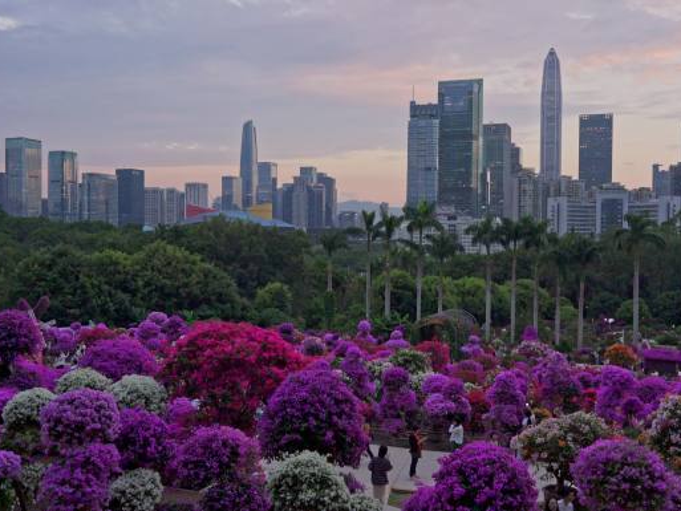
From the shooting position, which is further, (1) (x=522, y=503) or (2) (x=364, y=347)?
(2) (x=364, y=347)

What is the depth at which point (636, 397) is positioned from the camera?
16547 mm

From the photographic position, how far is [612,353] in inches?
1030

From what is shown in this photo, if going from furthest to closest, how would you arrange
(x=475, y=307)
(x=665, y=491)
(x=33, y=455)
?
(x=475, y=307) → (x=33, y=455) → (x=665, y=491)

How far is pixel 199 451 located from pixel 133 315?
30.2m

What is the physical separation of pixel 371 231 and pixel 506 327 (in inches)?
528

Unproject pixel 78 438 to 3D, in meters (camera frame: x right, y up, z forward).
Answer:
(-3.22, -2.26, 9.63)

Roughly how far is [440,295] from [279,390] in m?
31.6

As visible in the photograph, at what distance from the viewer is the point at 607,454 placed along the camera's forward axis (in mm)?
8334

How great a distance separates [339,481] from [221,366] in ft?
12.4

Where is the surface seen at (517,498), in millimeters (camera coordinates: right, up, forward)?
(1870, -2574, 8047)

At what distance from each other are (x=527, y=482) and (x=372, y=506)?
6.60 feet

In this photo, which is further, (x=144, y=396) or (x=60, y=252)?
(x=60, y=252)

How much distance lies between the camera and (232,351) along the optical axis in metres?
12.2

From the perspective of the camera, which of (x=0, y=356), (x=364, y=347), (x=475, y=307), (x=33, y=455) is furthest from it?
(x=475, y=307)

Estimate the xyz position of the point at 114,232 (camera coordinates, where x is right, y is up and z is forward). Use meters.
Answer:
(-16.15, 1.61, 55.77)

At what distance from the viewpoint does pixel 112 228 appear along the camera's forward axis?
218 feet

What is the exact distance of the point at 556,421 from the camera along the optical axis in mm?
10853

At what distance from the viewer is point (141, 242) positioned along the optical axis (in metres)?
51.9

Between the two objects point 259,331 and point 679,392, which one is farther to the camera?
point 679,392

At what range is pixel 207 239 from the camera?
164 ft

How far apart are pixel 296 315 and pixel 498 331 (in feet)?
41.0

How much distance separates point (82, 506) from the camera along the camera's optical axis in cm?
939
